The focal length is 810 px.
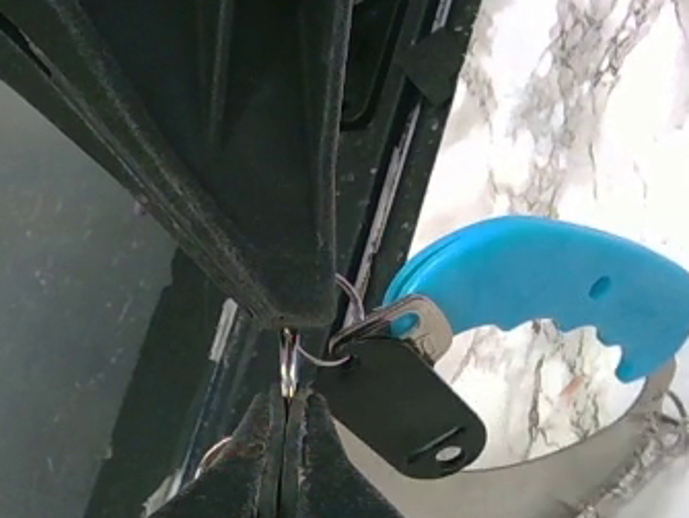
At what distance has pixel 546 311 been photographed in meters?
0.184

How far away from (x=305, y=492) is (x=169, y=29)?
0.081 meters

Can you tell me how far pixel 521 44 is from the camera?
38.9cm

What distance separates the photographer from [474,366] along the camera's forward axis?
33.4 cm

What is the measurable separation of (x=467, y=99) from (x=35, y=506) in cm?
32.4

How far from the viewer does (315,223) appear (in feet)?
0.476

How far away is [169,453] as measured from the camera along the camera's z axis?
405 mm

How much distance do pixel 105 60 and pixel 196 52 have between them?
1.7 centimetres

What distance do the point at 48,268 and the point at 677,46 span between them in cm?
39.9

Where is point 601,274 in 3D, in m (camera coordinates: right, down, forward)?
(0.058, 0.004, 0.184)

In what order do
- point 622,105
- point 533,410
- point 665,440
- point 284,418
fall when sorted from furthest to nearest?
point 622,105 → point 533,410 → point 665,440 → point 284,418

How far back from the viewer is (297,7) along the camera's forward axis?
0.498ft

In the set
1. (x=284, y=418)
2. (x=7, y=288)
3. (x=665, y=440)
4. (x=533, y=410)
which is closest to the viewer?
(x=284, y=418)

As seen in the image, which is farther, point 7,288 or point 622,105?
point 7,288

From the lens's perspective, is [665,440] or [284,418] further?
[665,440]

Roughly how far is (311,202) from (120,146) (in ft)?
0.112

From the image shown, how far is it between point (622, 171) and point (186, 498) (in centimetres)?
27.9

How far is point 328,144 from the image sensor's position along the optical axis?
0.149 metres

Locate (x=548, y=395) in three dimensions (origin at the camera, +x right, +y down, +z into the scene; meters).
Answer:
(0.078, 0.053, 0.311)

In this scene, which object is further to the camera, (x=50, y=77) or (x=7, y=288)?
(x=7, y=288)

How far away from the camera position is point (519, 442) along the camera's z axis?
31.0 centimetres

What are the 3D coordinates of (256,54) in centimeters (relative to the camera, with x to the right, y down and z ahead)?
(-1.6, -3.6, 14.4)

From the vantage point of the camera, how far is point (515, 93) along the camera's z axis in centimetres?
37.9
